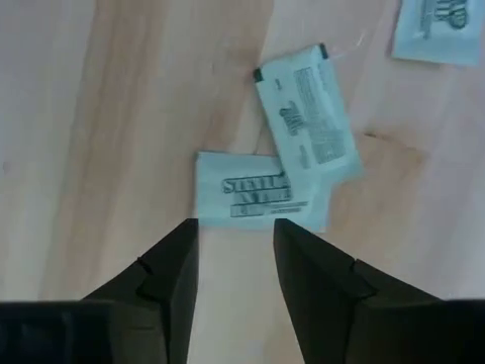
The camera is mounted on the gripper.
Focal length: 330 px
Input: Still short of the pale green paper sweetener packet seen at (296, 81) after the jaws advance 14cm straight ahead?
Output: no
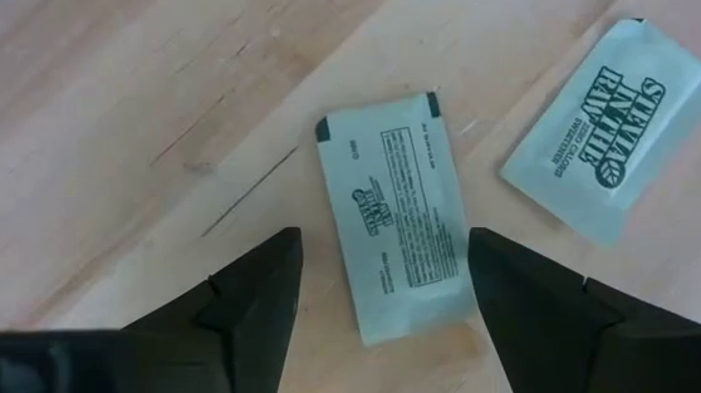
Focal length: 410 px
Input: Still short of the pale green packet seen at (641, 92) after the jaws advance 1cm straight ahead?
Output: yes
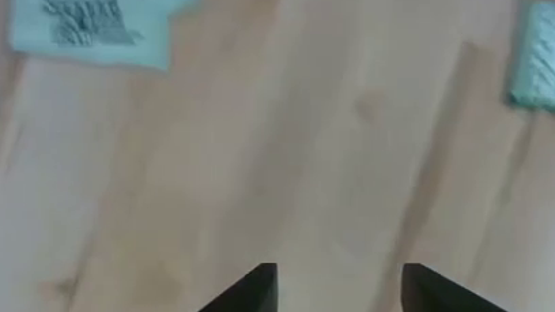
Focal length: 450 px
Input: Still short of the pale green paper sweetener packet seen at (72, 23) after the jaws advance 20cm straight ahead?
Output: no
